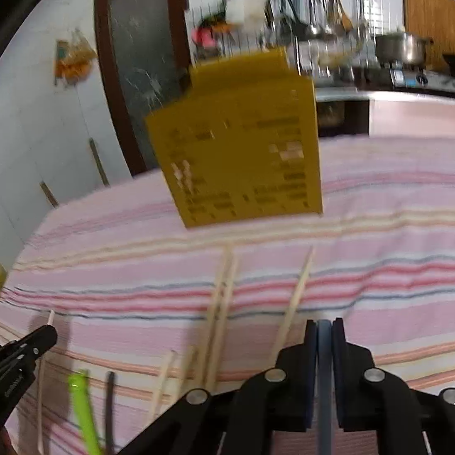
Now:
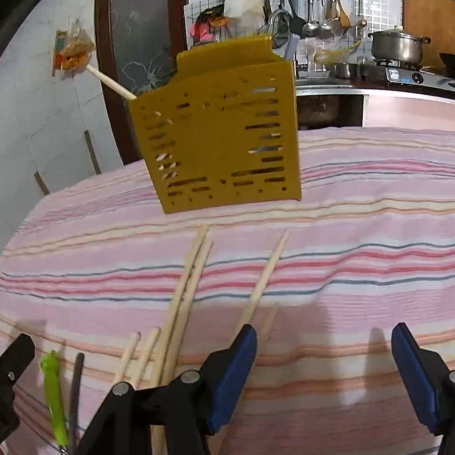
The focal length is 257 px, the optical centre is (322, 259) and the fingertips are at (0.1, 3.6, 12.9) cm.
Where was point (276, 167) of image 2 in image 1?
[298, 184]
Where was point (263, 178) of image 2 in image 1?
[285, 194]
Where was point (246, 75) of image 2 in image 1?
[266, 92]
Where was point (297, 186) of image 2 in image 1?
[319, 201]
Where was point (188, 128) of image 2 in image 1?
[209, 146]
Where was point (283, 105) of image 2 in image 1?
[305, 122]
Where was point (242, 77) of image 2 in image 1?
[262, 94]
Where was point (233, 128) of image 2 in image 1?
[255, 145]
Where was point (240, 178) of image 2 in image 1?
[263, 194]
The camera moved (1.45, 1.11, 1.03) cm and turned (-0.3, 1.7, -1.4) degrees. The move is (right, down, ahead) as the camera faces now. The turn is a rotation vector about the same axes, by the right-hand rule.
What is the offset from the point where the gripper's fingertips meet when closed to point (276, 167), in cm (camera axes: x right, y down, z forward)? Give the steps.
Same point in image 1: (298, 184)
Lens distortion: too large to triangulate
Depth ≈ 22.0 cm
Right of the camera ≈ -4.2 cm
Down from the camera ≈ -8.4 cm
Offset = (right, down, depth) - fingertips = (-4.2, -8.4, 22.0) - (0.1, 3.6, 12.9) = (-4.3, -12.0, 9.1) cm
Between the fingers? no
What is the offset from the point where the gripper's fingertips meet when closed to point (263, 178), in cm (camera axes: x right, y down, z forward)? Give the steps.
Same point in image 1: (285, 194)
Lens distortion: too large to triangulate
Depth ≈ 22.4 cm
Right of the camera ≈ -5.5 cm
Down from the camera ≈ -7.4 cm
Offset = (right, down, depth) - fingertips = (-5.5, -7.4, 22.4) - (0.1, 3.6, 12.9) = (-5.6, -11.0, 9.5) cm
Between the fingers? no
